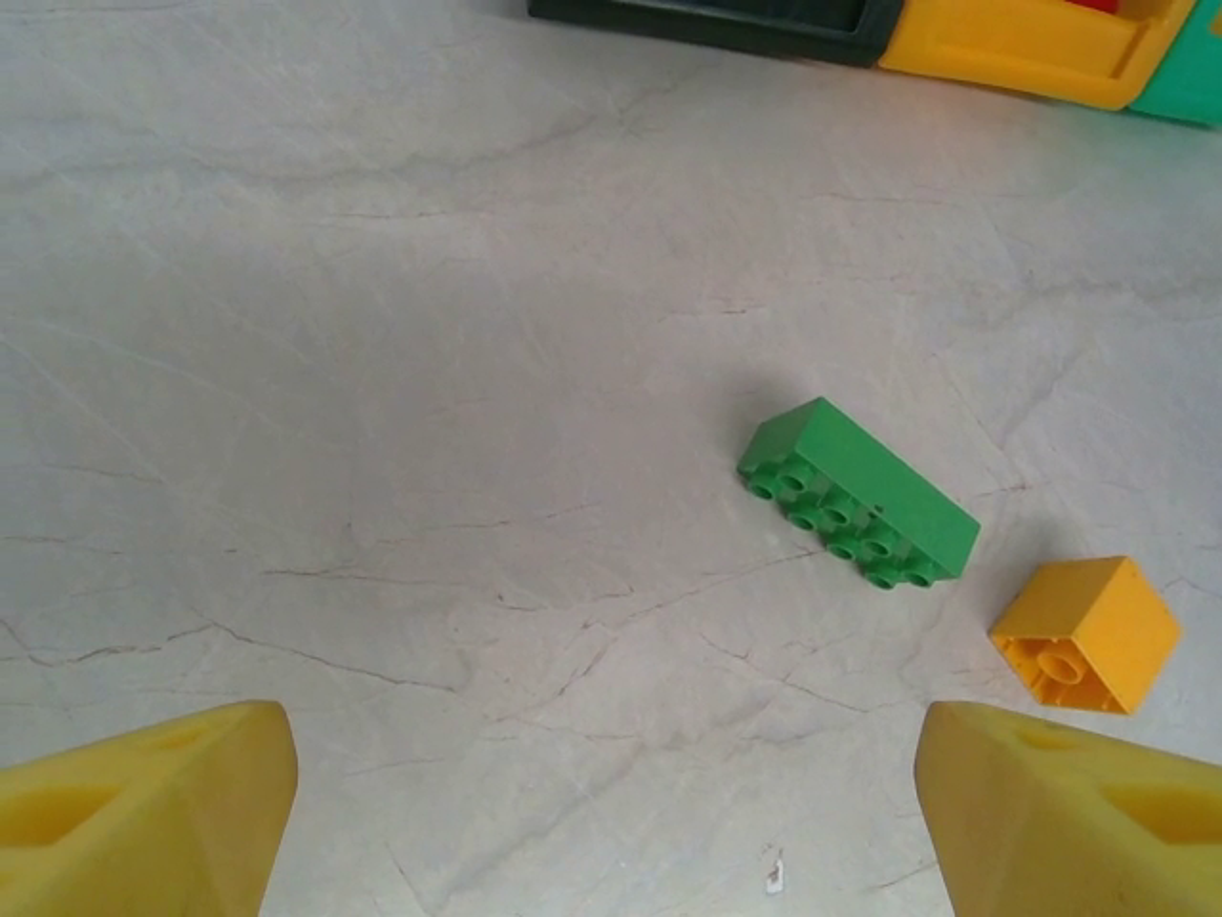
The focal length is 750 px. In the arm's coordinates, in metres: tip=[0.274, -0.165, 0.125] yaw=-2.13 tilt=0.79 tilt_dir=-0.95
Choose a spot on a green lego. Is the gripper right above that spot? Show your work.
Green lego: pixel (858, 495)
Where the gripper would land: (450, 703)
Error right in the image ≈ 0.102 m
Error up in the image ≈ 0.053 m
Image right, in the arm's axes = (cos(yaw), sin(yaw)) = (cos(-2.13), sin(-2.13)) = (-0.531, -0.848)
Image up, in the arm's axes = (-sin(yaw), cos(yaw)) = (0.848, -0.531)
Move = error right * image right + error up * image up = 0.102 * (-0.531, -0.848) + 0.053 * (0.848, -0.531) = (-0.009, -0.115) m
Target = tip + move = (0.274, -0.165) + (-0.009, -0.115) = (0.265, -0.280) m
Distance to move = sqrt((-0.009)^2 + (-0.115)^2) = 0.115 m
Lined up (within 0.02 m)? 0.115 >= 0.02, so no
